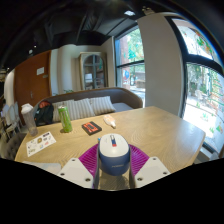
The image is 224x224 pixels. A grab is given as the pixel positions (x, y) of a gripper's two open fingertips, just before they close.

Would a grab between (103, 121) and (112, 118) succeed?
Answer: Yes

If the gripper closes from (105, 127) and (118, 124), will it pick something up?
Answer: No

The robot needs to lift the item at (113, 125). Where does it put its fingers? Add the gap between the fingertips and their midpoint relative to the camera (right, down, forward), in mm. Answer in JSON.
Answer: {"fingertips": [[103, 122], [115, 120]], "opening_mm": 81, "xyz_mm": [-17, 61, 564]}

